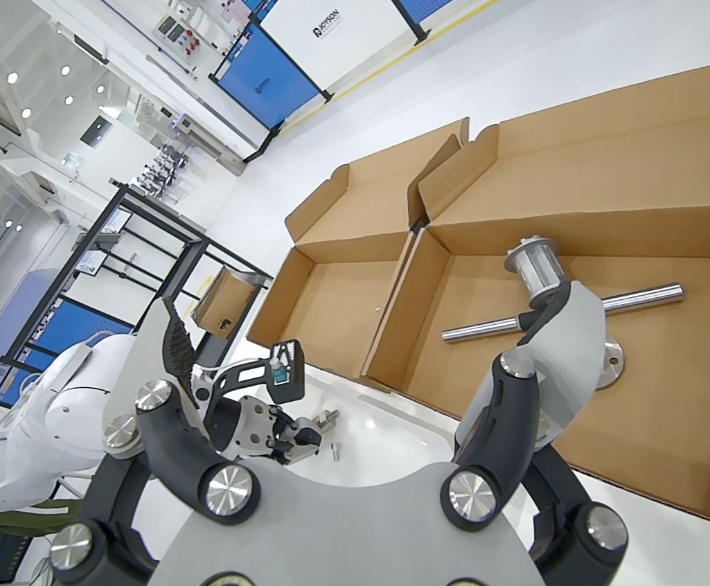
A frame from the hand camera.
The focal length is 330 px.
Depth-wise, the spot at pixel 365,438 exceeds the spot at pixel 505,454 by 15 in.
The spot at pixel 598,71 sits 49 in from the camera.
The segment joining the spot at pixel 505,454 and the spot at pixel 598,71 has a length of 73 in.
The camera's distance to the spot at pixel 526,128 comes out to 19 in.
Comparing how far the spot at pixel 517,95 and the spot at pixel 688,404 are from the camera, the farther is the spot at pixel 517,95.
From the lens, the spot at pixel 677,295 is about 10 in away.
